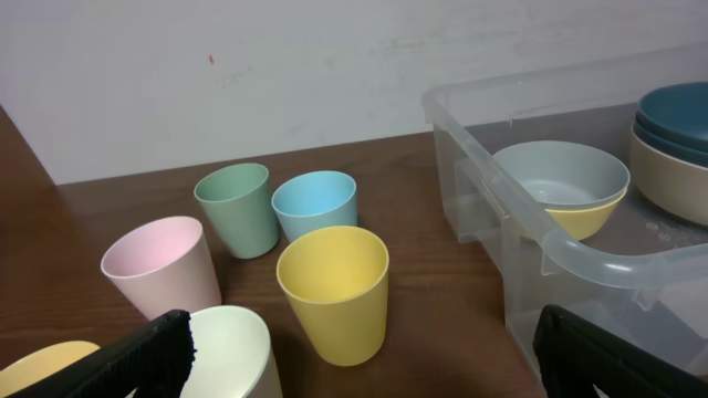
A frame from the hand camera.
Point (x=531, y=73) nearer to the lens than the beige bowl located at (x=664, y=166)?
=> no
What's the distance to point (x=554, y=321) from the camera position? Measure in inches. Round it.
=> 3 inches
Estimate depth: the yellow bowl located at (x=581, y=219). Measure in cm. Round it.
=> 29 centimeters
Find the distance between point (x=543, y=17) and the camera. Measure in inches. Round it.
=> 20 inches
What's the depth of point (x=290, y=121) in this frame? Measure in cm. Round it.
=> 58 centimeters
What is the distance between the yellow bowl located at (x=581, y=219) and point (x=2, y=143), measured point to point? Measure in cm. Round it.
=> 80 centimeters
